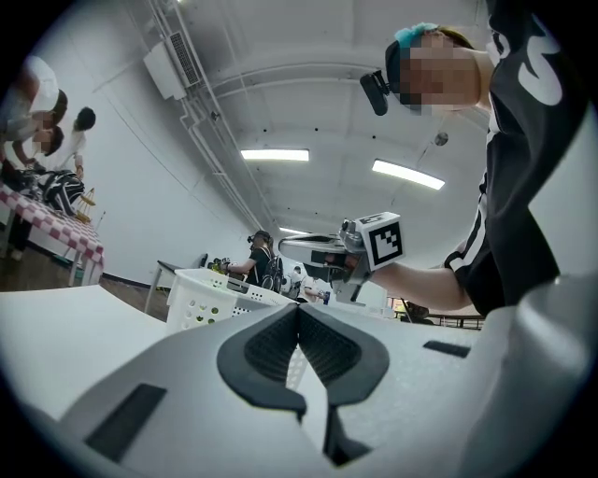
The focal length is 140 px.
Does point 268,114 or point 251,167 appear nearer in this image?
point 268,114

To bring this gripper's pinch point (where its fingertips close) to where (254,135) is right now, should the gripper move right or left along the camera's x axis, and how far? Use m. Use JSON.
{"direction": "left", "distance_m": 0.956}

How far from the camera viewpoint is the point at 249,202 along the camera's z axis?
4526 mm

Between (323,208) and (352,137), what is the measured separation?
258.1cm

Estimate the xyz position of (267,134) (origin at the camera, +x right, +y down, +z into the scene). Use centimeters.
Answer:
(-63.7, -217.6, 254.1)

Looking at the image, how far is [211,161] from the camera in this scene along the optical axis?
2.40m

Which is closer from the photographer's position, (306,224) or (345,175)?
(345,175)

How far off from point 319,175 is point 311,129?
1.20m

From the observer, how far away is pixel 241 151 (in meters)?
2.09

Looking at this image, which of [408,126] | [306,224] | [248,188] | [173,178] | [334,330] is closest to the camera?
[334,330]

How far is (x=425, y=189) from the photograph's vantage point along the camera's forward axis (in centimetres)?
253.8

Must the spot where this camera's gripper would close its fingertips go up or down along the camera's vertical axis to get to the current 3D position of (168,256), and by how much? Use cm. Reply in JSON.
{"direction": "down", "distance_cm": 32.0}

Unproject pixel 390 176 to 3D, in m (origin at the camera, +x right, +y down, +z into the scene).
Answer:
(2.047, -1.372, 2.676)

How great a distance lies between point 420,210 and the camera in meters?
3.19

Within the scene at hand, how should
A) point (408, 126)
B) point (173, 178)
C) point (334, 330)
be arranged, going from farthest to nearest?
point (173, 178) > point (408, 126) > point (334, 330)

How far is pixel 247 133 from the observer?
2.56m

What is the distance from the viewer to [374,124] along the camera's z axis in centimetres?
181.0

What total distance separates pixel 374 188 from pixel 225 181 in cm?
358.6

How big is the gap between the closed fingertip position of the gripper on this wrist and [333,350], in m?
0.04

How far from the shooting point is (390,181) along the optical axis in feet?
9.14

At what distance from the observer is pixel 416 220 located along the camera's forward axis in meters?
3.62

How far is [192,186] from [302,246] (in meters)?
3.43

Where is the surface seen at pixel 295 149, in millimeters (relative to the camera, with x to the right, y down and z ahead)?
(-35, -1312, 1887)

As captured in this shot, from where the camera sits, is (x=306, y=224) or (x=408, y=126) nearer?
(x=408, y=126)

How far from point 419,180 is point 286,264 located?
485.2 cm

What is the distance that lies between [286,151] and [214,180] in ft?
7.29

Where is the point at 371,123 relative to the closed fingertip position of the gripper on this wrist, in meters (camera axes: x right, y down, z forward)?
(1.216, -1.974, 1.705)
